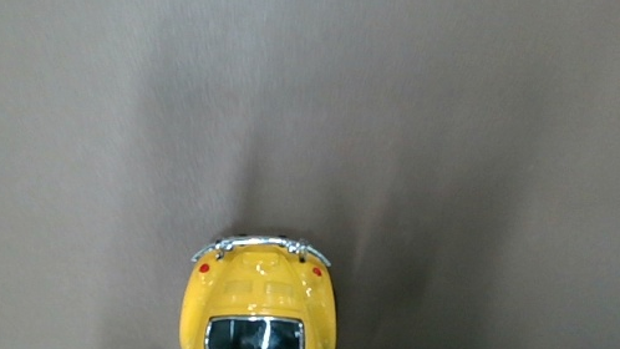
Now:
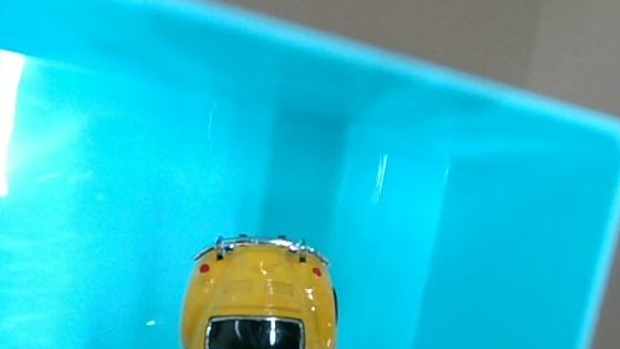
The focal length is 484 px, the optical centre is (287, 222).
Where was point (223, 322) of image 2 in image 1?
moved
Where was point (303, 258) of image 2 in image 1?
moved
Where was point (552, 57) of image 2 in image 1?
out of view
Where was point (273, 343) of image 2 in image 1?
moved
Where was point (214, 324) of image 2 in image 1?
moved
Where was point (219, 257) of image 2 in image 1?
moved
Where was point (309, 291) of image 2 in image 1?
moved
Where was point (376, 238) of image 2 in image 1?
out of view
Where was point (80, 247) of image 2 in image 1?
out of view
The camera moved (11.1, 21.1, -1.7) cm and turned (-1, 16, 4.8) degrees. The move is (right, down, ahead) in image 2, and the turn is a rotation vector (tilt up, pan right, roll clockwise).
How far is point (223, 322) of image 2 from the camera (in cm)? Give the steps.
In image 1: it moved, so can't triangulate
Depth by eye ≈ 12.8 cm
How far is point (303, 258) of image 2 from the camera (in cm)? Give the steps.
In image 1: it moved, so can't triangulate
Depth by eye ≈ 15.1 cm
